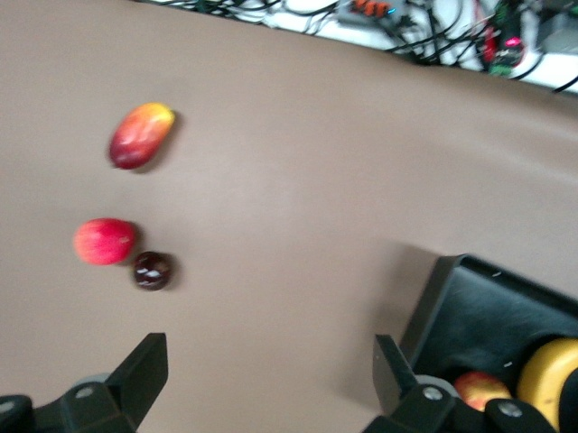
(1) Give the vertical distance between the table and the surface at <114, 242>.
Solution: 5.9 centimetres
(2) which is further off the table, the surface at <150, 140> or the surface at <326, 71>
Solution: the surface at <150, 140>
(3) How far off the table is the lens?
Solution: 53.8 centimetres
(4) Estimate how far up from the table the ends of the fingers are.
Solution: 37.5 centimetres
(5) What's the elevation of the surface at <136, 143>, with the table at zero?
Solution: 5.2 centimetres
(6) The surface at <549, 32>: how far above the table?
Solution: 4.4 centimetres
